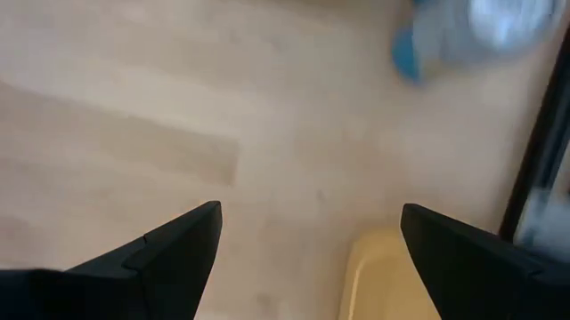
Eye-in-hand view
fingertips to the yellow bin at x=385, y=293 along approach axis (inches) = 6
sideways offset of the yellow bin from fingertips (inches) = right 4
Tool tip up/down in camera frame to the yellow bin = down
